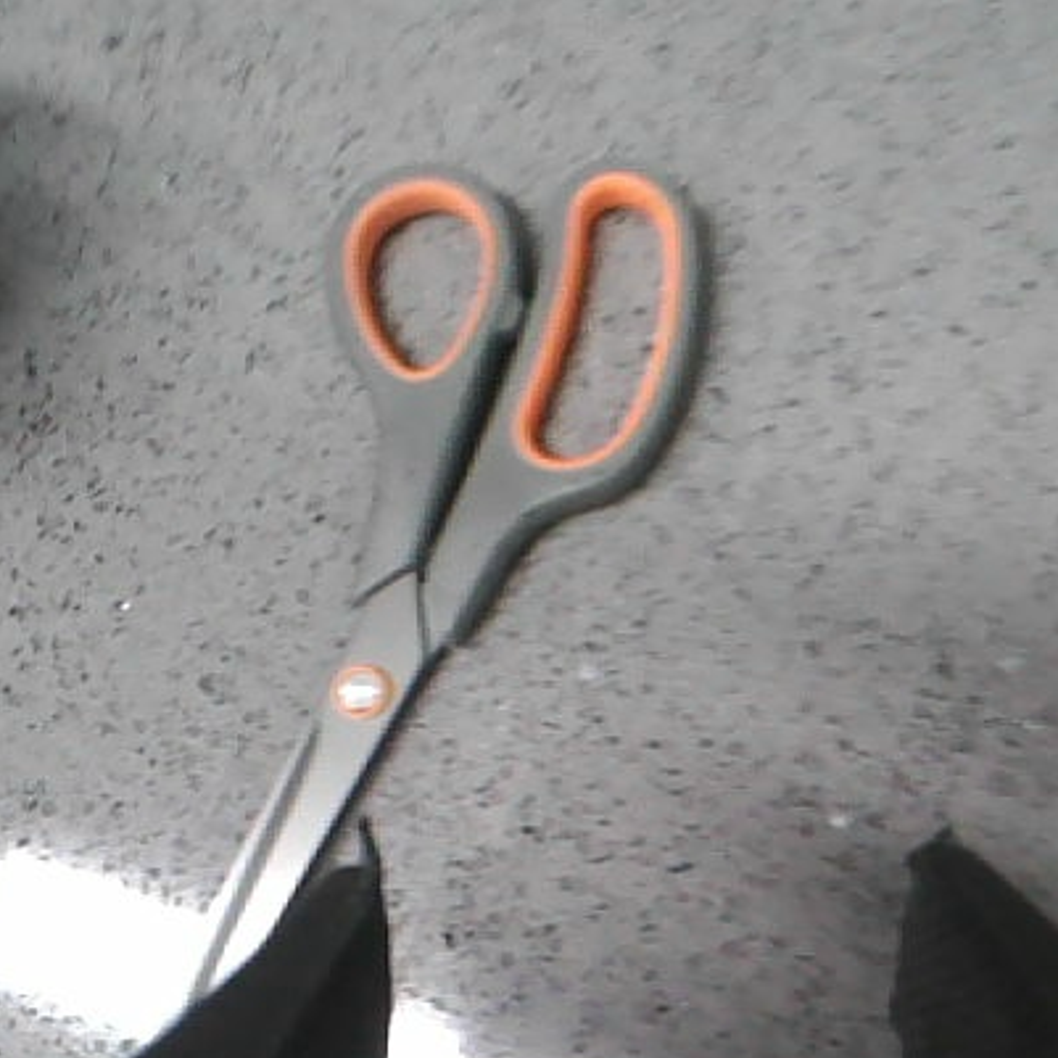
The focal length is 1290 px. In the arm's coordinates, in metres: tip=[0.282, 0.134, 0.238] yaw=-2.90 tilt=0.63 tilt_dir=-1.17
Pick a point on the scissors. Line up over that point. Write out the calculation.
Scissors: at (473, 484)
Going straight down, the gripper lands at: (737, 948)
Error right in the image ≈ -0.046 m
Error up in the image ≈ 0.089 m
Image right, in the arm's axes = (cos(yaw), sin(yaw)) = (cos(-2.90), sin(-2.90)) = (-0.971, -0.239)
Image up, in the arm's axes = (-sin(yaw), cos(yaw)) = (0.239, -0.971)
Move = error right × image right + error up × image up = -0.046 × (-0.971, -0.239) + 0.089 × (0.239, -0.971) = (0.066, -0.075) m
Target = tip + move = (0.282, 0.134) + (0.066, -0.075) = (0.348, 0.059) m
Distance to move = √(0.066² + (-0.075)²) = 0.100 m
Lined up before moving (within 0.02 m)? 0.100 ≥ 0.02, so no
